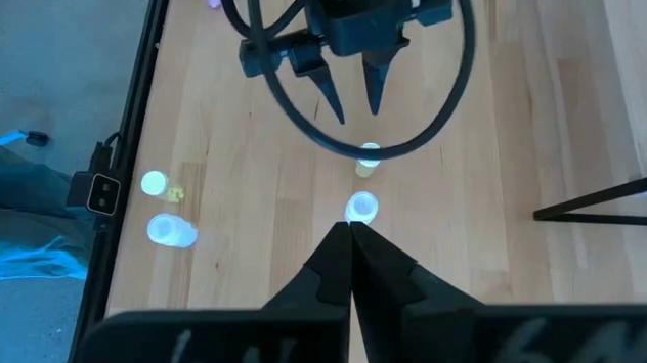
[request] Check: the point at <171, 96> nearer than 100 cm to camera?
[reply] yep
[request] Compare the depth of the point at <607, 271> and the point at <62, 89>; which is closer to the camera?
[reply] the point at <607, 271>
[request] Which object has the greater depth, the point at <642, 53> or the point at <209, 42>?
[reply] It would be the point at <209, 42>.
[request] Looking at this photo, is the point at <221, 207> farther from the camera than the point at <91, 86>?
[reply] nope
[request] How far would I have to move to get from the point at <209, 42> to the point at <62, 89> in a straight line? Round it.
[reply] It's about 139 cm.
